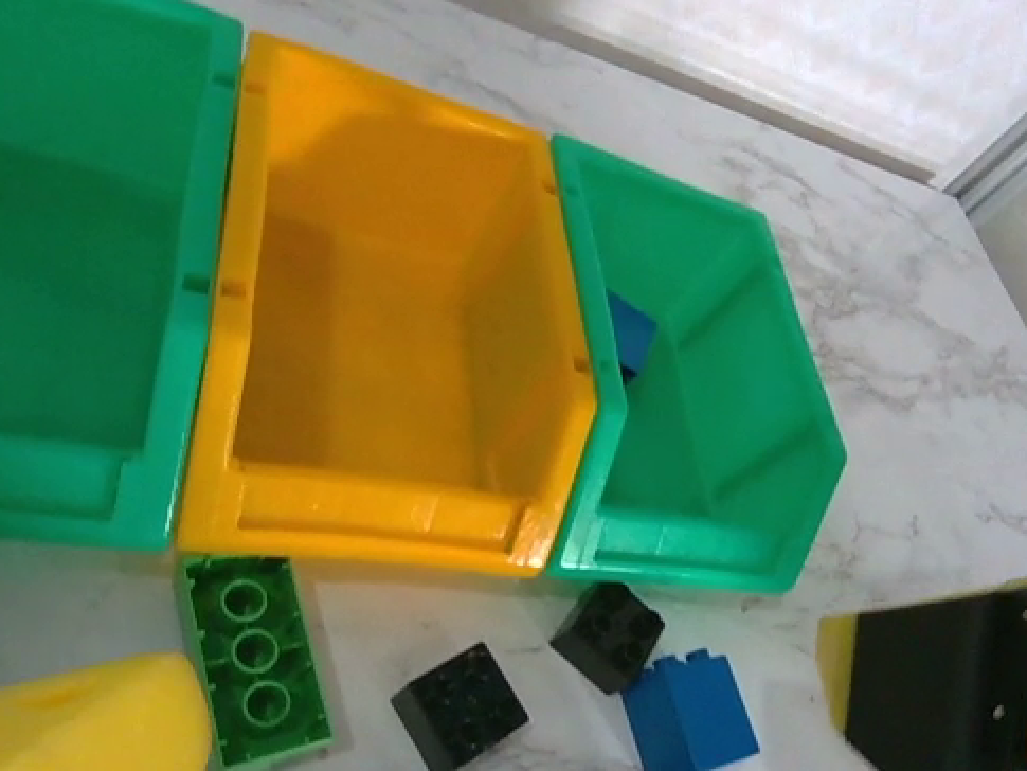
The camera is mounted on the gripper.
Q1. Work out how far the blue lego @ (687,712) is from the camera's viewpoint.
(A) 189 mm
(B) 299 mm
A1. B

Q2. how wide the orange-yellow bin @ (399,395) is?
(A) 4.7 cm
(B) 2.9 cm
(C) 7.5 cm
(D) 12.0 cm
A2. D

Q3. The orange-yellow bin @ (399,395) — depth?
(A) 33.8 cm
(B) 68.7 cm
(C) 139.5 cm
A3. A

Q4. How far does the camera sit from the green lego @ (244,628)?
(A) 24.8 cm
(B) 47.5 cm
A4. A

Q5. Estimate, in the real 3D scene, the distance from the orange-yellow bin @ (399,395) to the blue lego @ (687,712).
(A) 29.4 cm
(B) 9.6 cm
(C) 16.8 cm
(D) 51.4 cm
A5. C

